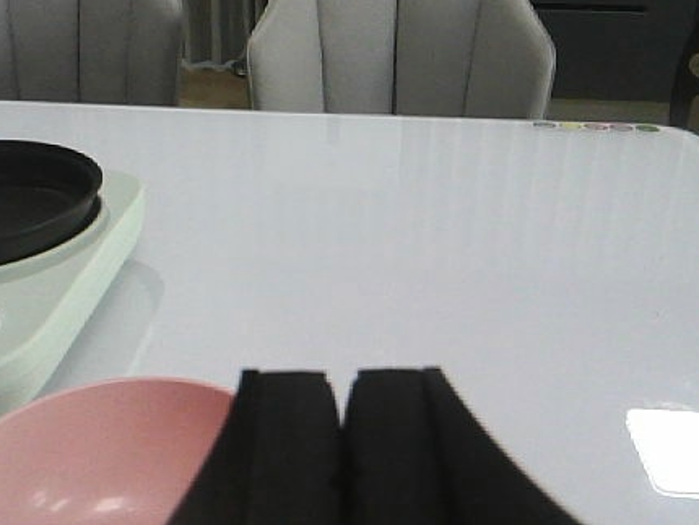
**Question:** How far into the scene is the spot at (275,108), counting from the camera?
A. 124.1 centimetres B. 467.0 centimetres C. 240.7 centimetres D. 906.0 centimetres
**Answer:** A

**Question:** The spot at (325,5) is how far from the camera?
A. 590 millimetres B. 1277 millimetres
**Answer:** B

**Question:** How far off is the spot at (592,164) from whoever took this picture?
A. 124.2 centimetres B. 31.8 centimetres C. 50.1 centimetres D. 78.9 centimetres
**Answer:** D

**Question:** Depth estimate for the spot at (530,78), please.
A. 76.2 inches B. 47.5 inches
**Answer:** B

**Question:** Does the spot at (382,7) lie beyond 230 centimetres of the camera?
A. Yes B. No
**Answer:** B

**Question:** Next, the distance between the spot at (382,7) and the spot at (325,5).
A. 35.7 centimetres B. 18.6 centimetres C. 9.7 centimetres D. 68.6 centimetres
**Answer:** C

